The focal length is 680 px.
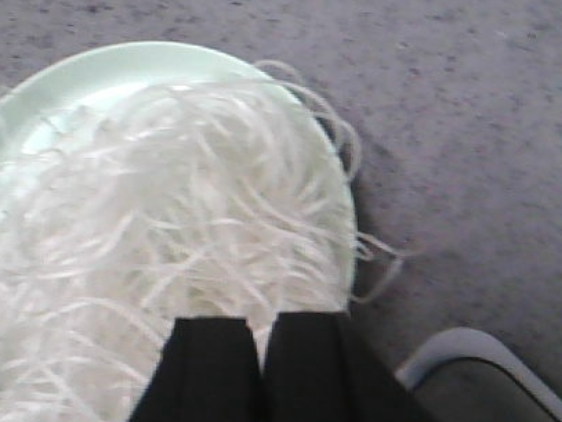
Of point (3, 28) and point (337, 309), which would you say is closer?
point (337, 309)

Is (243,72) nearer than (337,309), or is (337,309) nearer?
(337,309)

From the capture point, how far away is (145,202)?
272 mm

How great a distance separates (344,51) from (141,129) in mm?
100

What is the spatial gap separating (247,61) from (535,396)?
18.2cm

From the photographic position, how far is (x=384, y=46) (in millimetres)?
313

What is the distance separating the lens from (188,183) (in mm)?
271

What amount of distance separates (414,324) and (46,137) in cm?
18.4

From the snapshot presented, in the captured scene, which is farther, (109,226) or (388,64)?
(388,64)

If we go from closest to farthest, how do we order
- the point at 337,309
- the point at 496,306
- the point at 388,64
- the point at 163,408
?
the point at 163,408, the point at 337,309, the point at 496,306, the point at 388,64

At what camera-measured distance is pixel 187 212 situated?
0.27 metres

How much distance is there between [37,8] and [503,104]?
0.735 feet

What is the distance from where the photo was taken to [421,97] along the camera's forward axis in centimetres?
30.8

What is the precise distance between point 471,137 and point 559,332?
0.09 meters

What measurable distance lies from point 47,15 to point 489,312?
244 mm

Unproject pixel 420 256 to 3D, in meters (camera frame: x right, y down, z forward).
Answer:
(0.059, 0.019, 0.294)

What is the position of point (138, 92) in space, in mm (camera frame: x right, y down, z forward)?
(-64, -54, 303)

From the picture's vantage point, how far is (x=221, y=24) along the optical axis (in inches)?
12.54

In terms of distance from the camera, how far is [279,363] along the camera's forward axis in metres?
0.10

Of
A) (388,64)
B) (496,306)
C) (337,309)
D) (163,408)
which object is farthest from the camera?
(388,64)

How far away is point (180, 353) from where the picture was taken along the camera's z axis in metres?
0.10

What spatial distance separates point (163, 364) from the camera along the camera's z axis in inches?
3.67

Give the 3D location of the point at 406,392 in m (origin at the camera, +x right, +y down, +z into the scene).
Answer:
(0.015, 0.022, 0.087)
